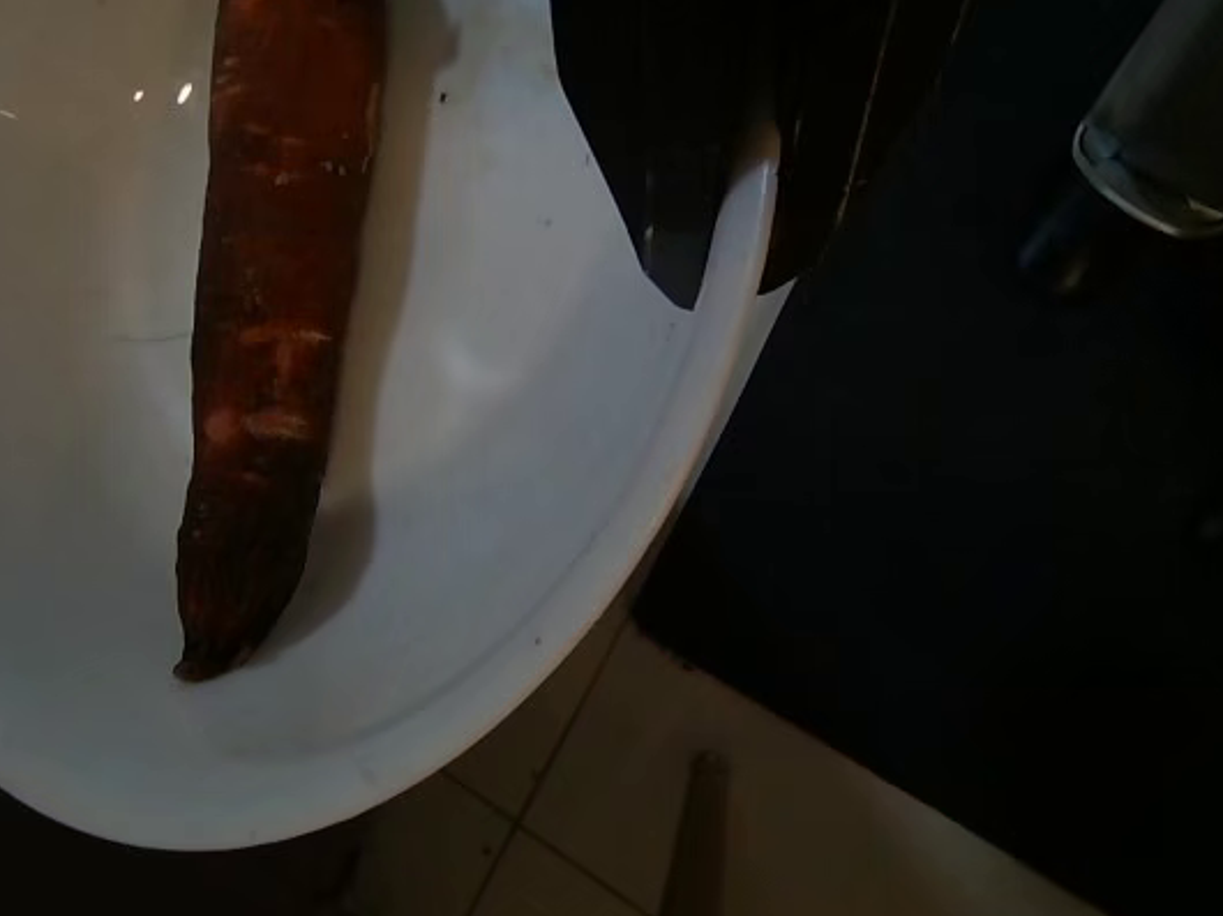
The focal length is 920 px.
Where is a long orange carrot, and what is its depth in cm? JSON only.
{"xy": [266, 287], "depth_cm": 13.9}
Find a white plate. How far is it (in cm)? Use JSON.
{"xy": [70, 381], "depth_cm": 15.3}
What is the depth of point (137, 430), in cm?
15.2
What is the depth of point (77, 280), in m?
0.158
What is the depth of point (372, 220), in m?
0.151
